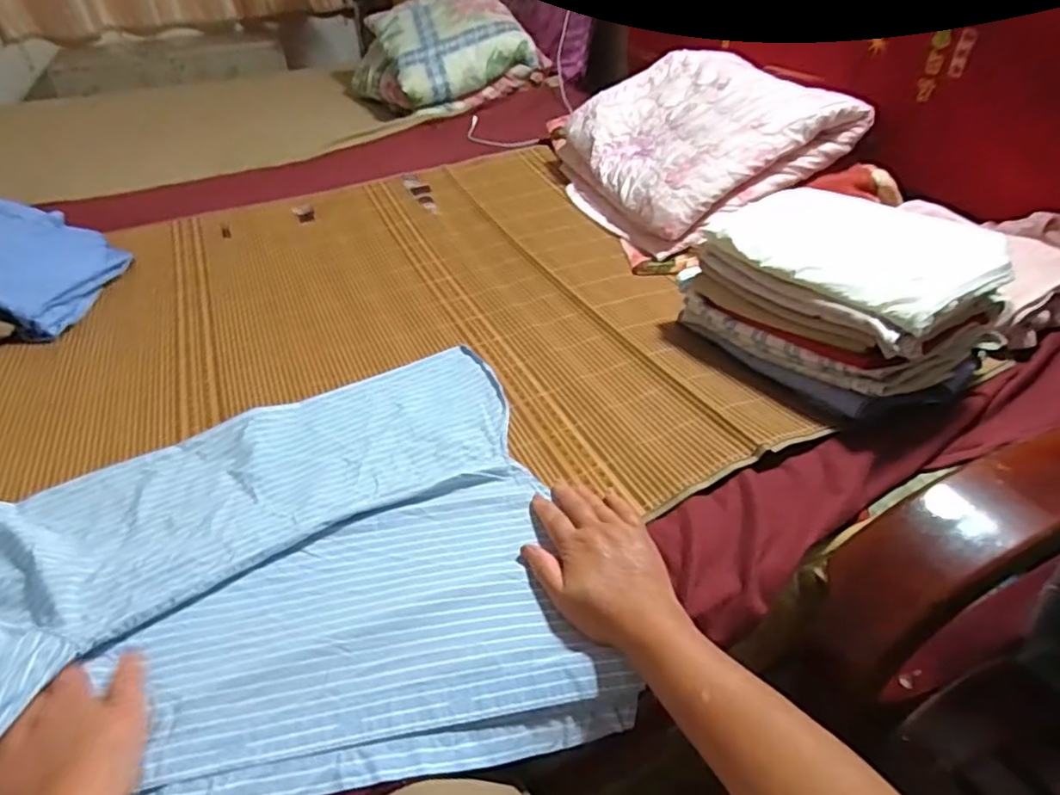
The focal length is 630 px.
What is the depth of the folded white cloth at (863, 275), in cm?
71.8
